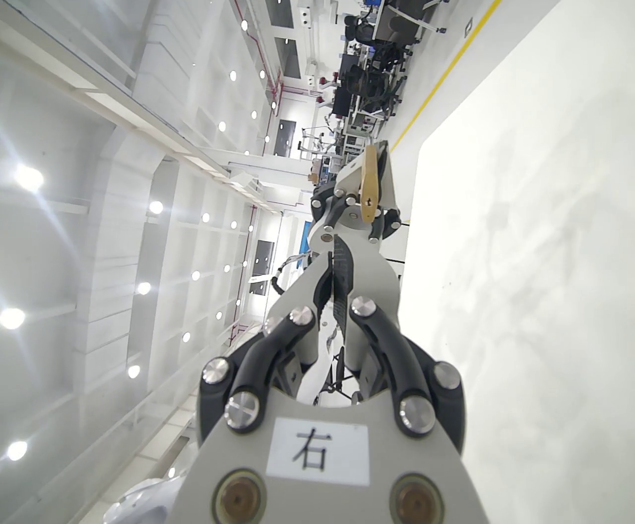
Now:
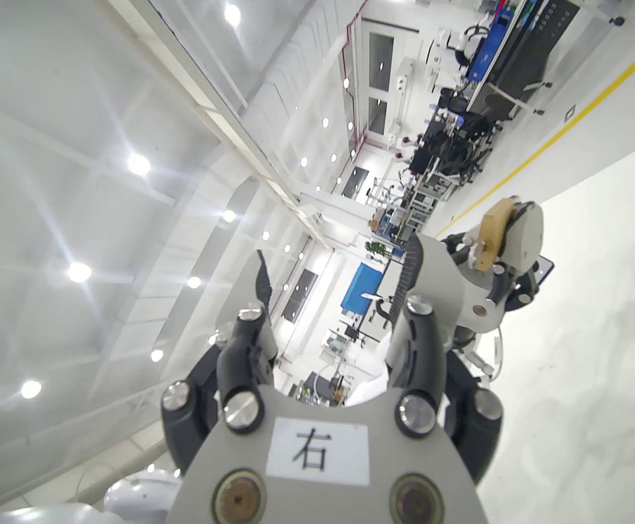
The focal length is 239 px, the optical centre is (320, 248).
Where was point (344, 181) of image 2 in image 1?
[272, 139]
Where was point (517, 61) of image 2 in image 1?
out of view
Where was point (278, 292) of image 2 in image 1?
[238, 270]
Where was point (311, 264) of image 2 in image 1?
[264, 233]
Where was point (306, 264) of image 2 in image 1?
[259, 235]
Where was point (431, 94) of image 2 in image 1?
[336, 25]
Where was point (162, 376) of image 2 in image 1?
[148, 387]
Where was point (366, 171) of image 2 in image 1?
[293, 123]
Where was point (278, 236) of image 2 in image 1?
[219, 215]
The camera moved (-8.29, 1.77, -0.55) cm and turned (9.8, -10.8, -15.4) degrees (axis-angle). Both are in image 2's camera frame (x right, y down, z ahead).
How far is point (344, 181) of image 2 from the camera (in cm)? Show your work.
Match in image 1: (272, 139)
Lens distortion: small
Without the rotation = (272, 139) rotated by (-9.8, 10.8, 15.4) degrees = (342, 183)
Disparity in x = 342 - 344 = -2 px, too small to triangulate
Depth by eye ~ 770.2 cm
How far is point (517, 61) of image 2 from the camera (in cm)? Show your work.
Match in image 1: out of view, so can't triangulate
Depth by eye ~ 225.4 cm
